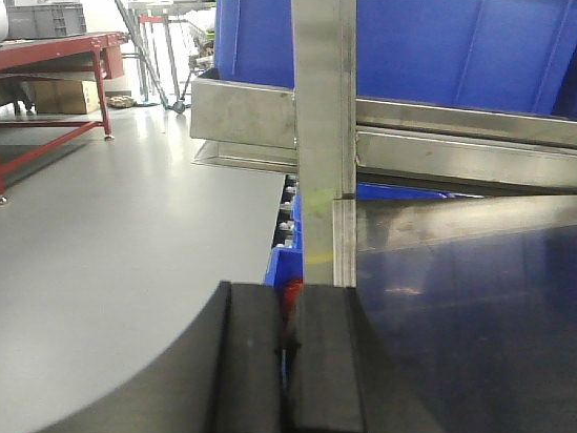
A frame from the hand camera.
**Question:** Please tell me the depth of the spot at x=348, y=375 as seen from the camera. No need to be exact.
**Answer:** 9cm.

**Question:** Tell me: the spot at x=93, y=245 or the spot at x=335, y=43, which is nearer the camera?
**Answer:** The spot at x=335, y=43.

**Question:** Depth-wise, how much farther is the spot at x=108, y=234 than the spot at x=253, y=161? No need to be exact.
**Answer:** 160cm.

